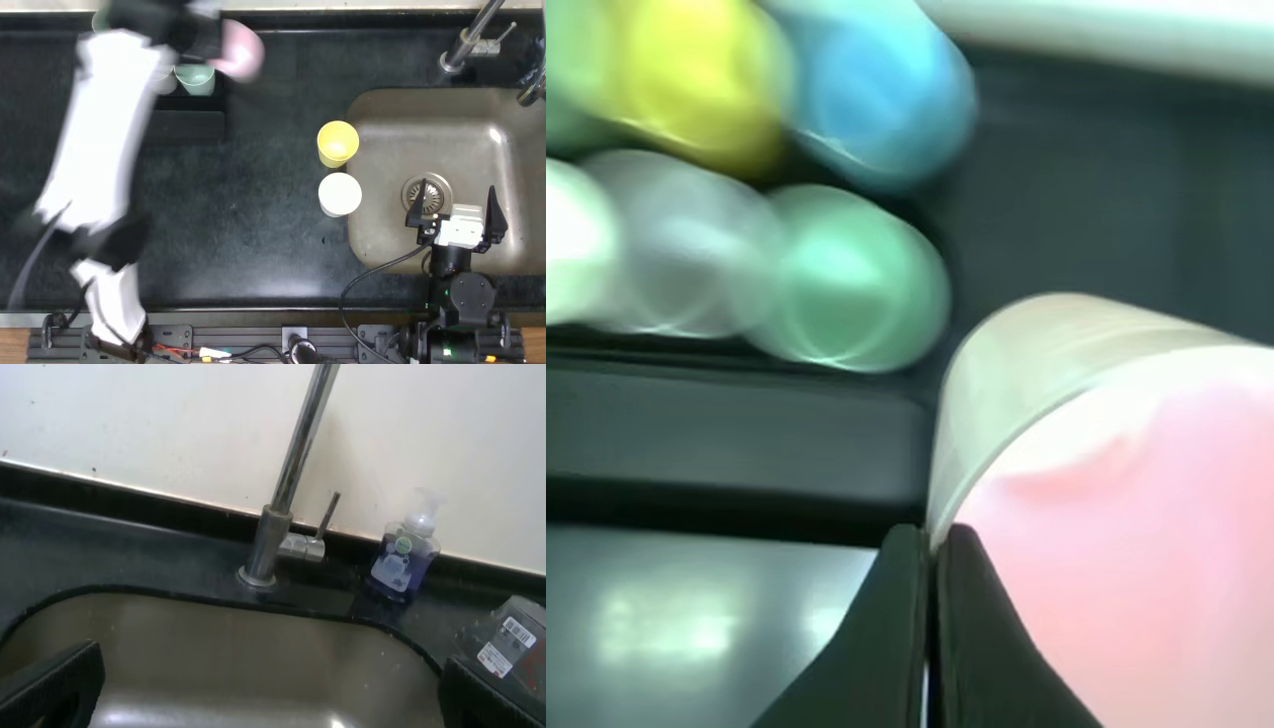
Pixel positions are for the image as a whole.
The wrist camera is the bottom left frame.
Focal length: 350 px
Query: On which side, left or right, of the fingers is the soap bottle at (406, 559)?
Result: That's right.
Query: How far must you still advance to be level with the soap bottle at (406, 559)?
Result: Something like 34.0 cm.
